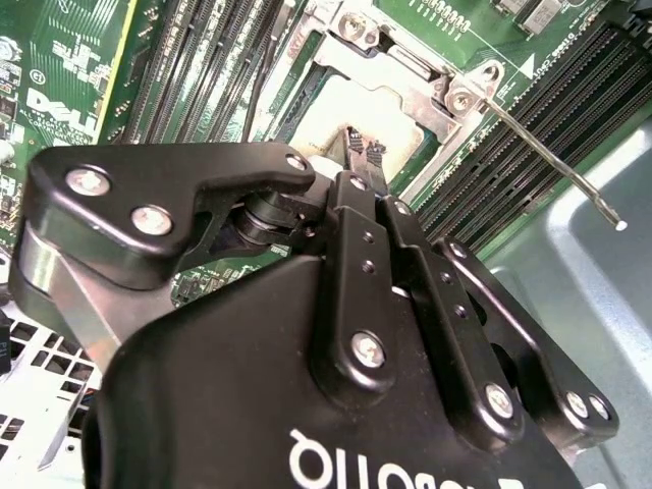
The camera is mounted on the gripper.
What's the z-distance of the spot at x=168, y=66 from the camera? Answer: About 13.9 cm.
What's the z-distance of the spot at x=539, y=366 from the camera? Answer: About 9.8 cm.
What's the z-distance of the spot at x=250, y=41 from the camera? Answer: About 13.5 cm.
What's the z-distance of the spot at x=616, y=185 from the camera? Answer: About 15.8 cm.
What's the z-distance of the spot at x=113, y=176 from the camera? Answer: About 7.6 cm.
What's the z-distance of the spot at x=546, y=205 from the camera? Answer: About 17.6 cm.
